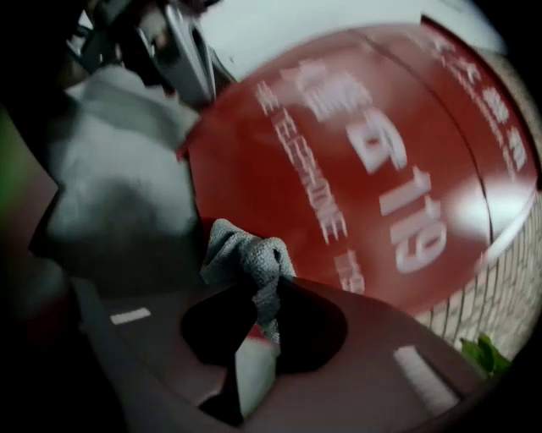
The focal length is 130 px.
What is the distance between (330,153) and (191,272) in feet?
0.730

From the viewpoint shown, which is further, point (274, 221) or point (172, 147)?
point (172, 147)

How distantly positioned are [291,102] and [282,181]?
86 mm

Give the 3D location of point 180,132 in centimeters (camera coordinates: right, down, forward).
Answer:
(-19.8, -17.9, 22.3)

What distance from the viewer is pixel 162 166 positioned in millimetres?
171

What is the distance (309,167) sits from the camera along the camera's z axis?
0.103m

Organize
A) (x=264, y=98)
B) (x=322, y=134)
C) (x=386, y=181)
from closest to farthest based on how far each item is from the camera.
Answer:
1. (x=386, y=181)
2. (x=322, y=134)
3. (x=264, y=98)

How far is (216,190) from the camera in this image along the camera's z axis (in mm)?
153

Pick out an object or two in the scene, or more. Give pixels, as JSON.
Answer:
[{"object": "bunched grey cloth", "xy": [247, 253]}]

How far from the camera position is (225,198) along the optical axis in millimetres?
146

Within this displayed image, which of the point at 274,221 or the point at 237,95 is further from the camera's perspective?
the point at 237,95

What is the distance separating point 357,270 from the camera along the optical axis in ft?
0.279

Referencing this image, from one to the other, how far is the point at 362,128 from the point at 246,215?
0.445ft

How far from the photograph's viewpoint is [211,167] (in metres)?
0.158

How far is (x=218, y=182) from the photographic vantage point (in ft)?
0.497

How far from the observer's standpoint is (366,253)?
0.083 metres

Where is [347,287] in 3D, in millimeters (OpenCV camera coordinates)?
(65, 63, 88)
